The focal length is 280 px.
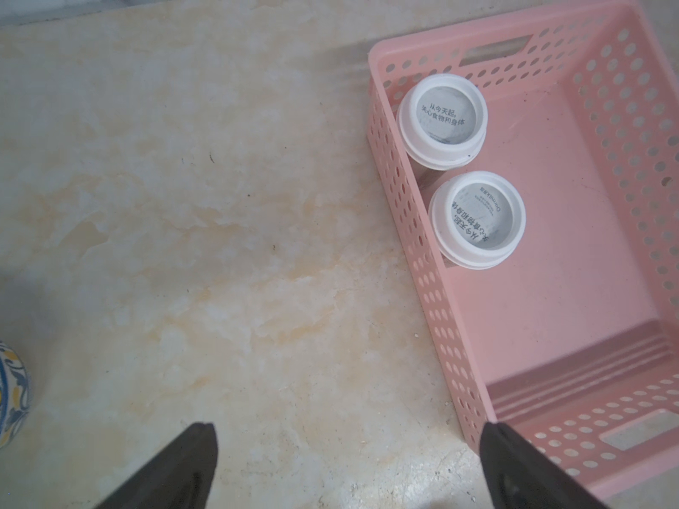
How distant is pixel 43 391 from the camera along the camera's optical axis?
0.233 m

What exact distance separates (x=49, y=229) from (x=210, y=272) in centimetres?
14.9

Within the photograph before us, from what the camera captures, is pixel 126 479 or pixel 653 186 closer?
pixel 126 479

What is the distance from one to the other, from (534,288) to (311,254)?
220mm

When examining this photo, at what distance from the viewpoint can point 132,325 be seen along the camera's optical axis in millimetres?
249

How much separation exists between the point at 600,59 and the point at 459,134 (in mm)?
186

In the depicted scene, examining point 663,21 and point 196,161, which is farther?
point 663,21

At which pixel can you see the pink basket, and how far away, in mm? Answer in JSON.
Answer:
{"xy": [575, 282], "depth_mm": 285}

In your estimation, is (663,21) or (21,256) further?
(663,21)

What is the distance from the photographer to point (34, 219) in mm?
261

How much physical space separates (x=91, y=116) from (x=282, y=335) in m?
0.276

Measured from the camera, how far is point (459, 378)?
0.225 meters

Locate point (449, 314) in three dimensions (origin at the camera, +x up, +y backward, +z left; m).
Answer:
(-0.042, -0.210, -0.081)

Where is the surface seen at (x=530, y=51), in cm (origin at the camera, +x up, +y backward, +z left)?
(17.9, -27.7, -18.0)

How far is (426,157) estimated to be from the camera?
225 millimetres

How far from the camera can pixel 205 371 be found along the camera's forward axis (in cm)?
24.6

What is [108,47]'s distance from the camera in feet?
0.989

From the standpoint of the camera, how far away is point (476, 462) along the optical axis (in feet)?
0.812
